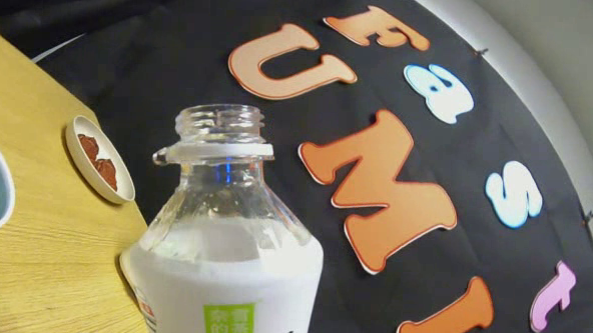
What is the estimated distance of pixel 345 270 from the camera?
62.5 cm

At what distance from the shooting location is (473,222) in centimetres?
71.5

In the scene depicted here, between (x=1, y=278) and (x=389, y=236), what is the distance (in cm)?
65.7

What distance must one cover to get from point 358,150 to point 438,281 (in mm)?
375

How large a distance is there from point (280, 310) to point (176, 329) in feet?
0.094

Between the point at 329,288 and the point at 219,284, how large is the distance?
23.47 inches

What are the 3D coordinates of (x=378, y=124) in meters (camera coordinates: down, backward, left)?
(-0.122, -0.772, -0.196)

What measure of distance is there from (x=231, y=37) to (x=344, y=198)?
60.3cm

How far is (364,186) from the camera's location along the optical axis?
0.695m

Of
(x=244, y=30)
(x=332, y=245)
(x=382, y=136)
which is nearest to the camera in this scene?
(x=332, y=245)

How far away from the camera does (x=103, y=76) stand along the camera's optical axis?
78.0 cm

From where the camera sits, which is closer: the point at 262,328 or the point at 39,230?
the point at 262,328

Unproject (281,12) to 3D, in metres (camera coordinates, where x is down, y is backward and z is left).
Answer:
(-0.576, -0.948, 0.017)

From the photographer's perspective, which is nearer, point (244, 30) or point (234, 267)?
point (234, 267)

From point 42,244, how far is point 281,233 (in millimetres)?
301

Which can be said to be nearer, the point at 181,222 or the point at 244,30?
the point at 181,222

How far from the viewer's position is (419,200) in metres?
0.702

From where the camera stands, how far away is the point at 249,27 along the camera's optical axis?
2.939 feet

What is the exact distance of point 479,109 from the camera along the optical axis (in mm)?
892

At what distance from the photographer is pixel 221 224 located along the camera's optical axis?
8.1 centimetres

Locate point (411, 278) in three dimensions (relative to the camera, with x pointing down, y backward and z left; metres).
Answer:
(0.255, -0.636, -0.255)

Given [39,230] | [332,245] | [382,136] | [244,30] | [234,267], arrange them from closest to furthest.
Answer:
[234,267]
[39,230]
[332,245]
[382,136]
[244,30]

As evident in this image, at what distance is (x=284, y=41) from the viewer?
0.882 meters
